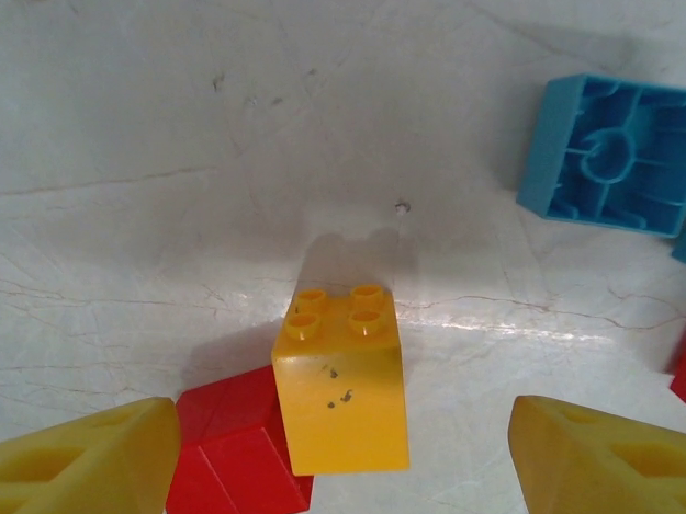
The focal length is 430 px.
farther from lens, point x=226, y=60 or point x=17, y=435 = point x=17, y=435
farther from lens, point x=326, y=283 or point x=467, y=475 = point x=467, y=475
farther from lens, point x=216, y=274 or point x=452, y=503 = point x=452, y=503
